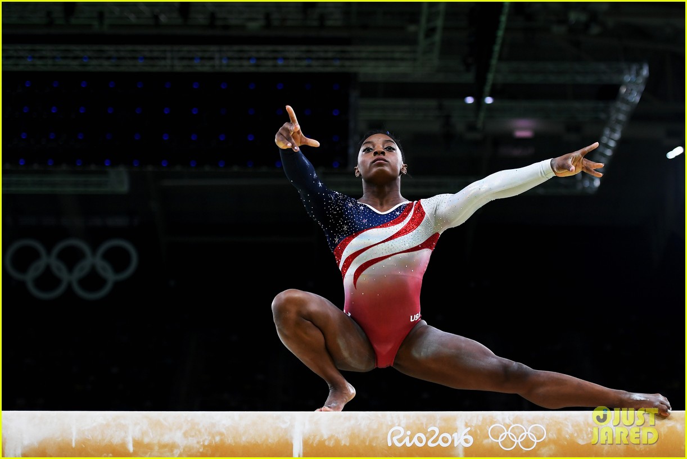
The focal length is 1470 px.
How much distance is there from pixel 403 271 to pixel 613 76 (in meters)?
11.0

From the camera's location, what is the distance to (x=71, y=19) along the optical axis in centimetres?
1683

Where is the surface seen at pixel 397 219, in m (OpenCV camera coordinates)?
(0.26, -0.05, 7.00)

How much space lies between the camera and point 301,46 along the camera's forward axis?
15.8 m

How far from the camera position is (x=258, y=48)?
1593 centimetres

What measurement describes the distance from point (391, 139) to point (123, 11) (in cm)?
1072

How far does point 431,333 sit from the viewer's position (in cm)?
672

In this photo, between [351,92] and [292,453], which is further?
[351,92]

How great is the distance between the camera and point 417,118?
19.4m

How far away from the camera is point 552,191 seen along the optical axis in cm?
1900

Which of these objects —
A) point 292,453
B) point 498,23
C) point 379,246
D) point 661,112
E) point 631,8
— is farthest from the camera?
point 661,112

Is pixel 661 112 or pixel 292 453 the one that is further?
pixel 661 112

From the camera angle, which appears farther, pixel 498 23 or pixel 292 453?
pixel 498 23

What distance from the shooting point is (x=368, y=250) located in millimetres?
6816

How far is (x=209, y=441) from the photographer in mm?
5477

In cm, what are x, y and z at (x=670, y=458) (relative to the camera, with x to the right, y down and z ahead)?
(124, 87, 560)

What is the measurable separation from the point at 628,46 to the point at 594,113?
1485 mm

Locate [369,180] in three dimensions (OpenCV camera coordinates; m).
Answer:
(0.13, -0.24, 7.32)

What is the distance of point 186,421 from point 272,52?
35.7ft

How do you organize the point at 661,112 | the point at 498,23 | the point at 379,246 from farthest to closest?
1. the point at 661,112
2. the point at 498,23
3. the point at 379,246

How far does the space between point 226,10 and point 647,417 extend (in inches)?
476

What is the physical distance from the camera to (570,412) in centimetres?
568

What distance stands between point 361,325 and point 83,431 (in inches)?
64.5
